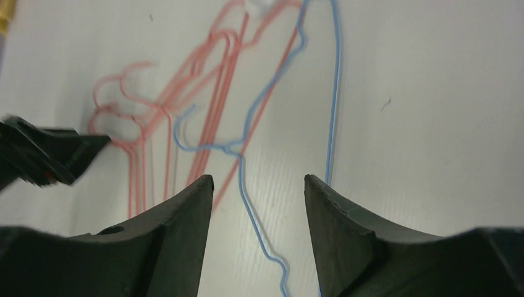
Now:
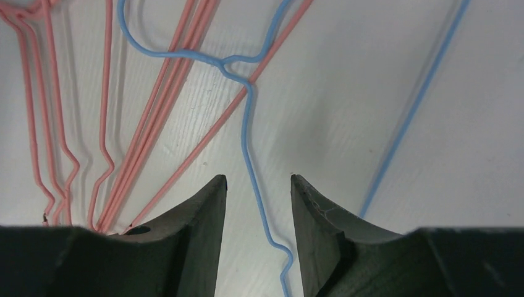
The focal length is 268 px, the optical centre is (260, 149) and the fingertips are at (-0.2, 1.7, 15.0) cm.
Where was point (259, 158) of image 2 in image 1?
[253, 200]
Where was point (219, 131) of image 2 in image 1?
[227, 188]
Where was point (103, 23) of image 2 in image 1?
[166, 141]
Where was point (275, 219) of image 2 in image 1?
[270, 239]
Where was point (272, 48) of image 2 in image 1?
[248, 134]
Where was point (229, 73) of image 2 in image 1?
[228, 153]
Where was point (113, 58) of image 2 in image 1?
[171, 159]
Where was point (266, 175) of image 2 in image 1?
[257, 209]
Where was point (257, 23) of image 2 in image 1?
[239, 123]
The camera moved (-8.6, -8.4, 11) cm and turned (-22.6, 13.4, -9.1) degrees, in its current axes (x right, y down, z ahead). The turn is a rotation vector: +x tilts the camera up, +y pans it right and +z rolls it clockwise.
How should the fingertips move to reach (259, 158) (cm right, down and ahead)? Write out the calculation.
In image 1: (253, 200)
Lens distortion: small
With the camera's turn undone = (253, 200) rotated by (22.6, -13.4, 9.1) degrees = (188, 86)
Parallax in y = 86 - 158 = -72 px
Pixels from centre = 86 - 149 = -63 px
Depth = (focal length * move down - pixels from centre * move ahead) / parallax = (268 * (-8.4) - (-63) * 11) / (-72) = (-2251.2 - (-693)) / (-72) = -1558.2 / (-72) = 21.6 cm
Right of the camera = (x - centre x) * depth / focal length = (259 - 260) * 21.6 / 268 = -0.1 cm
Down from the camera = (y - centre y) * depth / focal length = (158 - 149) * 21.6 / 268 = 0.7 cm
From the fingertips = (right, down, depth) - fingertips = (-0.1, 0.7, 21.6) - (-0.2, 1.7, 15.0) = (0.1, -1.0, 6.6) cm
Would closing now pinch that exact spot? no
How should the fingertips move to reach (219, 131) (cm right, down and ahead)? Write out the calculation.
In image 1: (227, 188)
Lens distortion: small
With the camera's turn undone = (227, 188) rotated by (22.6, -13.4, 9.1) degrees = (160, 68)
Parallax in y = 68 - 131 = -63 px
Pixels from centre = 68 - 149 = -81 px
Depth = (focal length * move down - pixels from centre * move ahead) / parallax = (268 * (-8.4) - (-81) * 11) / (-63) = (-2251.2 - (-891)) / (-63) = -1360.2 / (-63) = 21.6 cm
Right of the camera = (x - centre x) * depth / focal length = (219 - 260) * 21.6 / 268 = -3.3 cm
Down from the camera = (y - centre y) * depth / focal length = (131 - 149) * 21.6 / 268 = -1.5 cm
From the fingertips = (right, down, depth) - fingertips = (-3.3, -1.5, 21.6) - (-0.2, 1.7, 15.0) = (-3.1, -3.2, 6.6) cm
Would closing now pinch that exact spot? no
